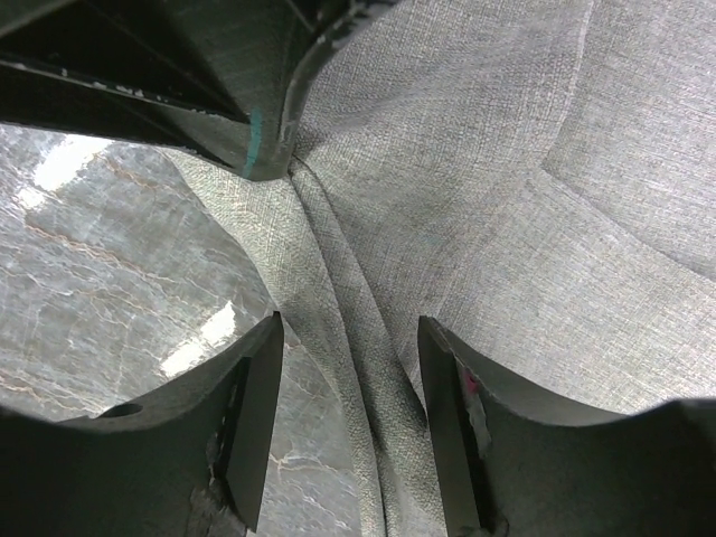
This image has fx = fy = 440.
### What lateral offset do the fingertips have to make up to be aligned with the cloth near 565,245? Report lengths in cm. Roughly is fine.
9cm right or so.

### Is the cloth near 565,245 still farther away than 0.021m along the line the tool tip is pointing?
yes

